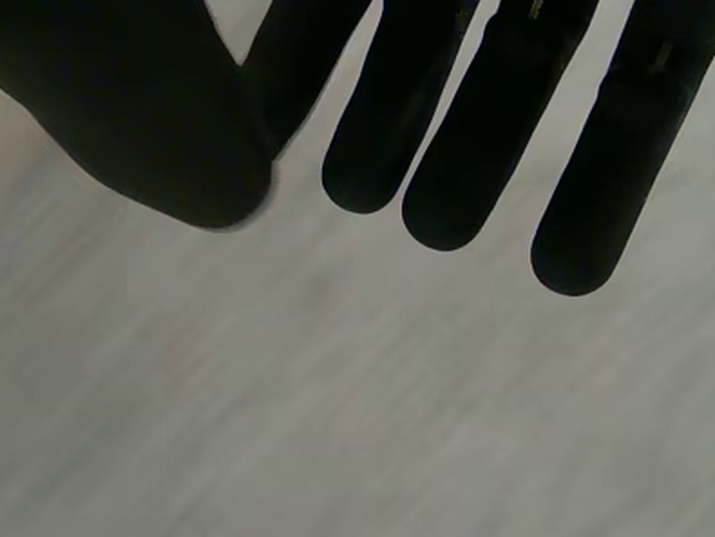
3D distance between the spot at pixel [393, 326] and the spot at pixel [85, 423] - 23.5 cm
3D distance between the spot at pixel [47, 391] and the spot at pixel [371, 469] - 24.3 cm
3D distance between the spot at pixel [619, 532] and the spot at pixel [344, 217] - 29.8 cm
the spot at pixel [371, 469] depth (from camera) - 50.4 cm
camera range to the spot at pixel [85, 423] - 51.4 cm
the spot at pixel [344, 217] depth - 54.6 cm
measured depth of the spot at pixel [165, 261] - 54.0 cm
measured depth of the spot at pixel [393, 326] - 52.6 cm
